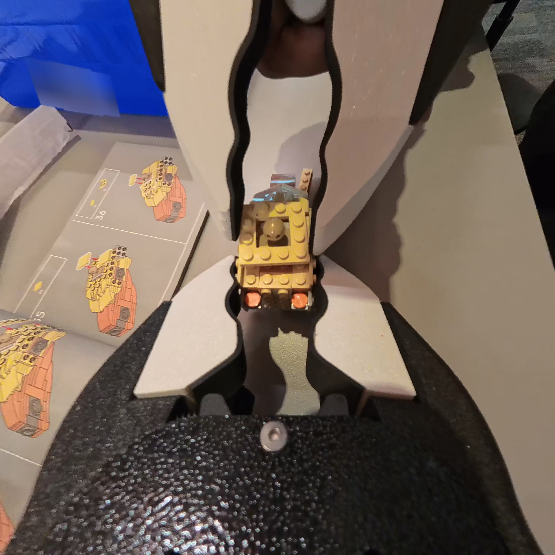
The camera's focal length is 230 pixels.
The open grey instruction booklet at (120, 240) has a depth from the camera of 19.6 cm.
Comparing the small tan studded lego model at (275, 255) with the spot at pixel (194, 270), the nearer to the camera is the small tan studded lego model at (275, 255).
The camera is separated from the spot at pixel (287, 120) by 22.3 cm.
